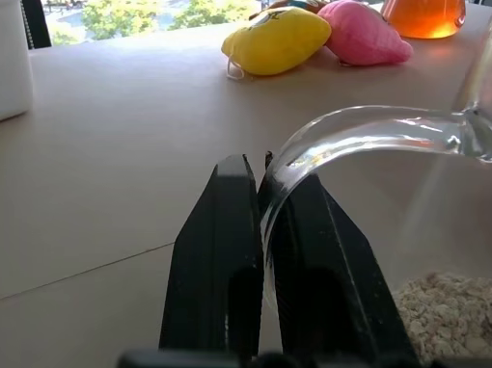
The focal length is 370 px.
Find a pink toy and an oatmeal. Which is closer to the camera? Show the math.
Pink toy: pixel (362, 33), depth ≈ 34.9 cm
Oatmeal: pixel (460, 318), depth ≈ 11.9 cm
Depths: 11.9 < 34.9
Closer to the camera: oatmeal
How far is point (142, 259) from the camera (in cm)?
16.6
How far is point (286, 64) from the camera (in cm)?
35.3
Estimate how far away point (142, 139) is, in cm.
26.4
